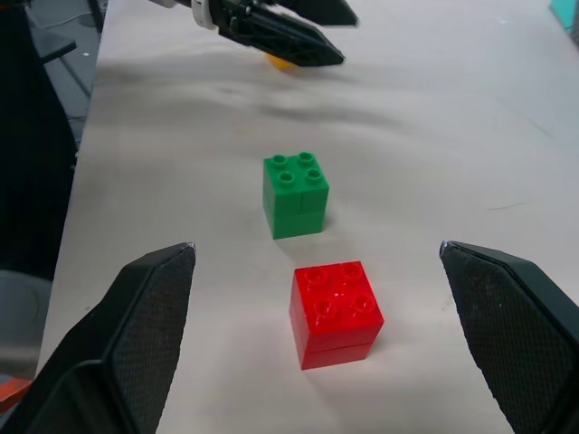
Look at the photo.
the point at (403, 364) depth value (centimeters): 16.6
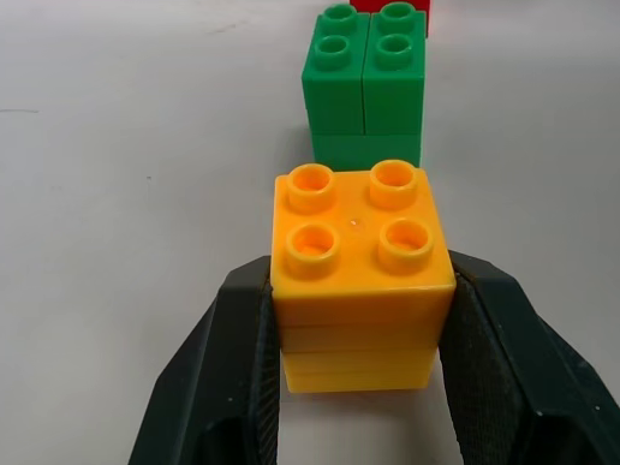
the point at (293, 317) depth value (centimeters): 8.2
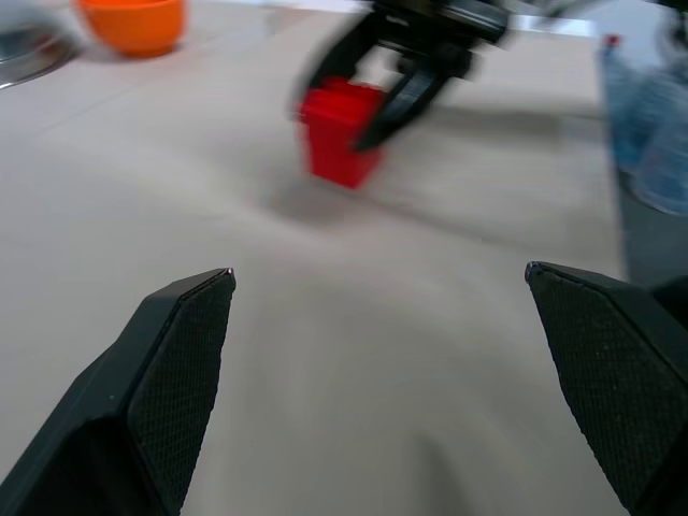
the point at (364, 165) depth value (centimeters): 22.2
